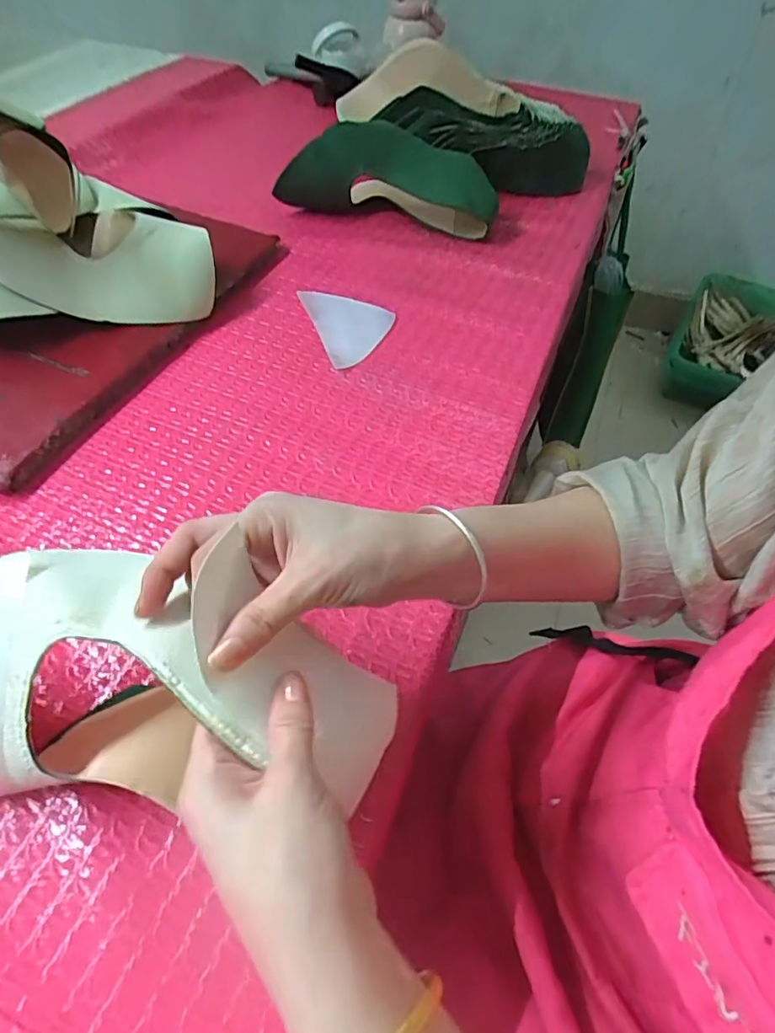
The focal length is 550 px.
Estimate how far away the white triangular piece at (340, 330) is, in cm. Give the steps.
Endpoints: (306, 313), (394, 313)
Actual span ≈ 8.8 cm
Apparent span = 394 - 306 = 88 px
Depth = focal length · actual span / apparent span = 550 · 8.8 / 88 = 55.0 cm
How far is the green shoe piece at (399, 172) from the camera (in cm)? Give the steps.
Endpoints: (283, 170), (498, 208)
Actual span ≈ 24.6 cm
Apparent span = √((498 - 283)² + (208 - 170)²) = 218 px
Depth = focal length · actual span / apparent span = 550 · 24.6 / 218 = 62.1 cm
